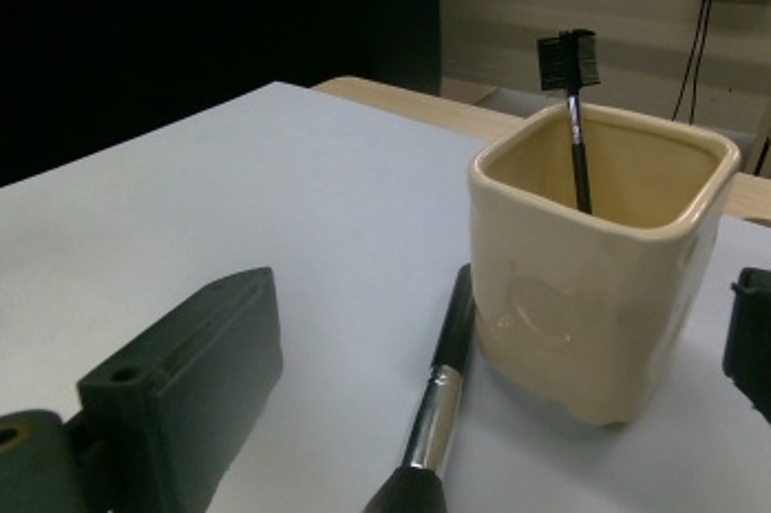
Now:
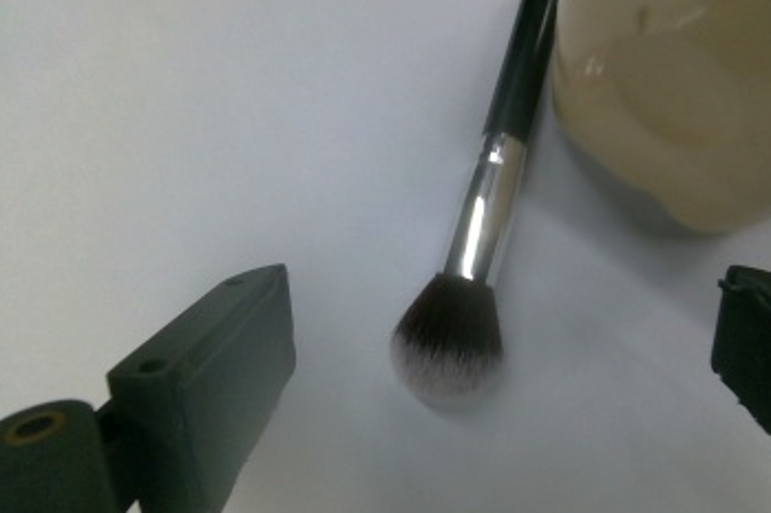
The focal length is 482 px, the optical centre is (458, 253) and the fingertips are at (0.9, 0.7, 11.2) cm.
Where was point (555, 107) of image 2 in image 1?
[481, 349]
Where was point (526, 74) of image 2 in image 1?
[459, 330]
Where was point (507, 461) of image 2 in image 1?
out of view
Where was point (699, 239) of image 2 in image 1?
[604, 437]
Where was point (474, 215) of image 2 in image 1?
[425, 422]
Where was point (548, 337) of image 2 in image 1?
out of view
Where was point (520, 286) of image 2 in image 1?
[464, 485]
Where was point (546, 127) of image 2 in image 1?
[477, 364]
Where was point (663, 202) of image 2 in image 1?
[567, 405]
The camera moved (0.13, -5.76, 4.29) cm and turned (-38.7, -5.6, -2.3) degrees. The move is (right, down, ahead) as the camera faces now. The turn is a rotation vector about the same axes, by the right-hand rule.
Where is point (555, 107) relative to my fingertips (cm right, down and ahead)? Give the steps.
Same point in image 1: (481, 349)
Lens distortion: small
Corrected for the turn = (481, 349) rotated by (38.7, 5.6, 2.3) degrees = (538, 4)
Shift in y = 4 - 107 = -103 px
Pixels from centre = 4 - 253 = -249 px
Depth = (focal length × move down - pixels from centre × move ahead) / shift = (482 × (-5.76) - (-249) × 4.29) / (-103) = (-2776.32 - (-1068.21)) / (-103) = -1708.11 / (-103) = 16.6 cm
Right of the camera = (x - centre x) × depth / focal length = (555 - 458) × 16.6 / 482 = 3.3 cm
Down from the camera = (y - centre y) × depth / focal length = (107 - 253) × 16.6 / 482 = -5.0 cm
Offset = (right, down, depth) - fingertips = (3.3, -5.0, 16.6) - (0.9, 0.7, 11.2) = (2.4, -5.7, 5.4) cm
If I closed now, would that point be between the fingertips? no
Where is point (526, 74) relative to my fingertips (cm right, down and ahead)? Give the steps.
Same point in image 1: (459, 330)
Lens distortion: small
Corrected for the turn = (459, 330) rotated by (38.7, 5.6, 2.3) degrees = (516, -21)
Shift in y = -21 - 74 = -95 px
Pixels from centre = -21 - 253 = -274 px
Depth = (focal length × move down - pixels from centre × move ahead) / shift = (482 × (-5.76) - (-274) × 4.29) / (-95) = (-2776.32 - (-1175.46)) / (-95) = -1600.86 / (-95) = 16.9 cm
Right of the camera = (x - centre x) × depth / focal length = (526 - 458) × 16.9 / 482 = 2.4 cm
Down from the camera = (y - centre y) × depth / focal length = (74 - 253) × 16.9 / 482 = -6.3 cm
Offset = (right, down, depth) - fingertips = (2.4, -6.3, 16.9) - (0.9, 0.7, 11.2) = (1.5, -7.0, 5.7) cm
If I closed now, would that point be between the fingertips? no
